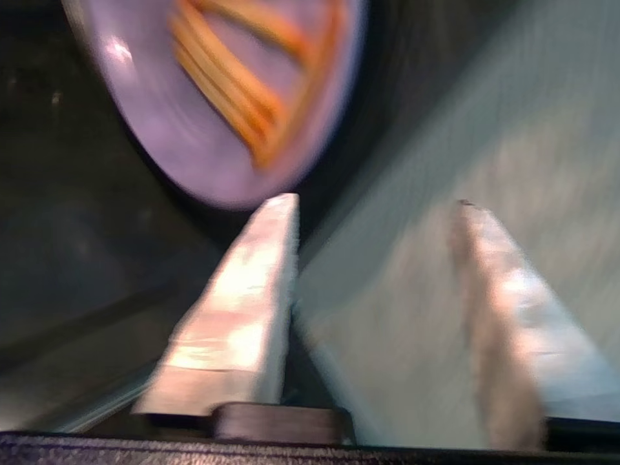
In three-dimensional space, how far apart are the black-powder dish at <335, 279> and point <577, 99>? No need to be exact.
There isn't a black-powder dish in this view.
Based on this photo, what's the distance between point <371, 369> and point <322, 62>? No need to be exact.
9 inches.
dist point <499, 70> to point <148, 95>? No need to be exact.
8 inches.
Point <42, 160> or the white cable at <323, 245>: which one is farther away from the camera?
I don't see any white cable in this image.
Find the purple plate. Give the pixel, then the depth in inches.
<177, 128>, 10 inches
